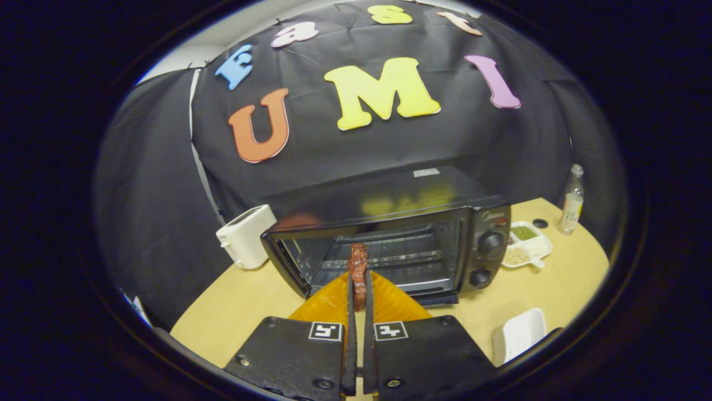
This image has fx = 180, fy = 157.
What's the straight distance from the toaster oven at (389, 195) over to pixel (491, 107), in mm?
about 577 millimeters

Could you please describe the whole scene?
A gripper with orange and black fingers holds a reddish-brown piece of food in front of a black toaster oven on a light wooden table. Around the oven are a white container, white trays and a clear bottle. Behind it, a black cloth backdrop carries colourful letters spelling "Fast UMI".

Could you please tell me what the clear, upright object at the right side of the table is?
It is a clear bottle with a label.

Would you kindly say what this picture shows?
It shows a fisheye view of a gripper holding a piece of reddish-brown food in front of a toaster oven on a table.

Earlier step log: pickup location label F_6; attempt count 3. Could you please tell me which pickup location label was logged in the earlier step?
The logged pickup location label was F_6.

